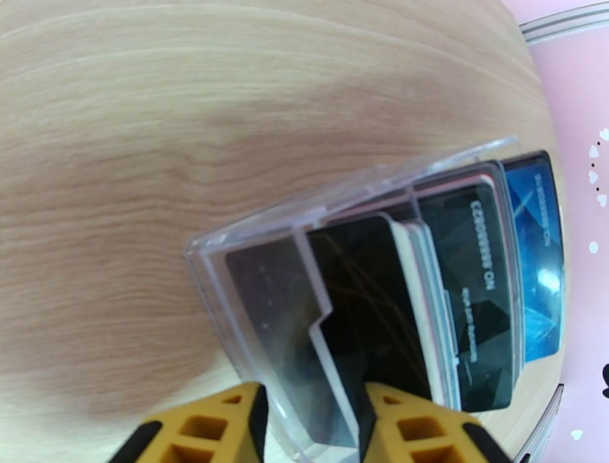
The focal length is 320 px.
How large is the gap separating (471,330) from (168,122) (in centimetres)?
11.9

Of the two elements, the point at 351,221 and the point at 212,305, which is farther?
the point at 212,305

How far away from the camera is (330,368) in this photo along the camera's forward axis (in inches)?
3.61

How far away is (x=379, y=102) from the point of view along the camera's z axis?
0.482 ft

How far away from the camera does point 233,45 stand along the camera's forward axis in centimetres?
10.8

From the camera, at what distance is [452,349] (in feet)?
0.273

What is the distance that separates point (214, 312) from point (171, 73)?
8.6cm

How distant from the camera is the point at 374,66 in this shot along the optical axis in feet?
0.483

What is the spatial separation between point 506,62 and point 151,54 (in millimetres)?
362

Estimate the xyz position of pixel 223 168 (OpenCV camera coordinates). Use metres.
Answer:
(-0.029, -0.024, 0.107)

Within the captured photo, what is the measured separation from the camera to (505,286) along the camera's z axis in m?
0.080

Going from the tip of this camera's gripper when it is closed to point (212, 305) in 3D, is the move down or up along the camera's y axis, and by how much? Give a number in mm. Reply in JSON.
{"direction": "up", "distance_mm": 25}

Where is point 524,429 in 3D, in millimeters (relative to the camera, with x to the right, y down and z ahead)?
(309, 272, 299)

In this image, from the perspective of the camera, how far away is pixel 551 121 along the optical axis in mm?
363

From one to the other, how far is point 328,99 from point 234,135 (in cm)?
4.8

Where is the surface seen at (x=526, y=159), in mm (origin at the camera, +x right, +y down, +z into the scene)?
(78, -27, 89)

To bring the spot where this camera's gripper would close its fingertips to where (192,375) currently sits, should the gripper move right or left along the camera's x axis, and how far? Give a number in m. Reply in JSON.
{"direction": "left", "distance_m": 0.042}

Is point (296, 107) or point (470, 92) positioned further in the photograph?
point (470, 92)

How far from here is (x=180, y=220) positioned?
3.89 inches

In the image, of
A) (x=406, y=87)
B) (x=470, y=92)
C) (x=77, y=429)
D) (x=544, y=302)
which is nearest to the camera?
(x=77, y=429)

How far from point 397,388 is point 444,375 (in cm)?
1.4

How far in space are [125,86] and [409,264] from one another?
0.348 ft

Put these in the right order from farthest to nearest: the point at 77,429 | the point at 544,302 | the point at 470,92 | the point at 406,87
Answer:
the point at 470,92 → the point at 406,87 → the point at 544,302 → the point at 77,429

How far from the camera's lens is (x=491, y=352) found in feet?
0.279

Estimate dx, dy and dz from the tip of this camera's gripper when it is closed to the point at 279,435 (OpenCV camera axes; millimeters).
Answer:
(-14, 34, 23)

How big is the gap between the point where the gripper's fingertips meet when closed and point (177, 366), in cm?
4.7

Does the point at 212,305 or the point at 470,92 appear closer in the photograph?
the point at 212,305
